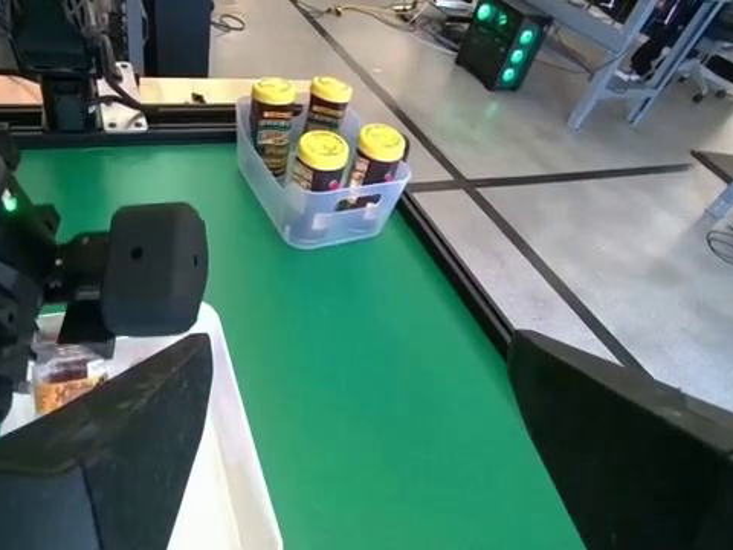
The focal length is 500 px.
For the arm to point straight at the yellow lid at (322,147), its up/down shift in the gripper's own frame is 0.001 metres up.
